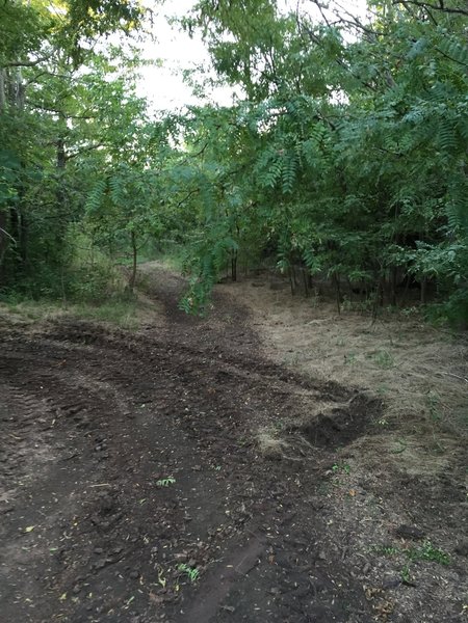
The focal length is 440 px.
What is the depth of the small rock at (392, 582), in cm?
277.3
